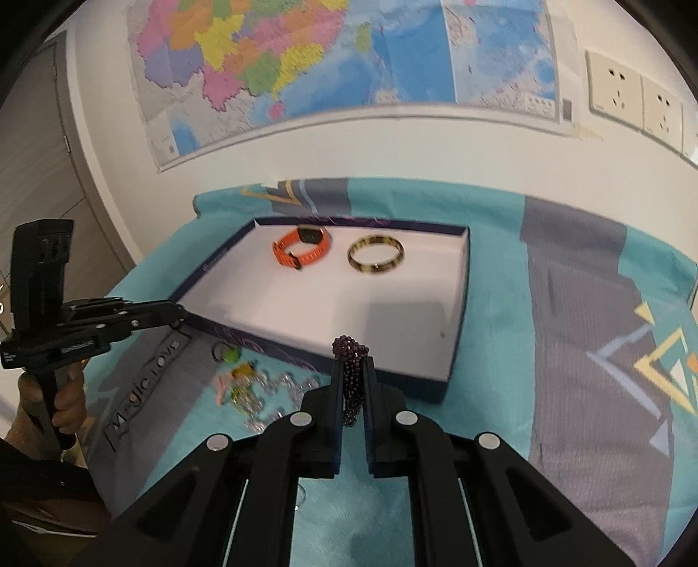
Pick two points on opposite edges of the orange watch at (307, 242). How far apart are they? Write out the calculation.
Real size ≈ 6.8 cm
Edges: (278, 262), (326, 230)
Size in the image = √((326 - 278)² + (262 - 230)²) = 58 px
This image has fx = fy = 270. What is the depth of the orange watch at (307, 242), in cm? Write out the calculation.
Depth = focal length · real size / size in the image = 270 · 6.8 / 58 = 31.7 cm
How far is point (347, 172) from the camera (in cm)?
38.6
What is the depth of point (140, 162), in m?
0.597
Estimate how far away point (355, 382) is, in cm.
11.7
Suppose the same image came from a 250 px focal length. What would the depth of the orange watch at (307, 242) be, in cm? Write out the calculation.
Depth = focal length · real size / size in the image = 250 · 6.8 / 58 = 29.3 cm
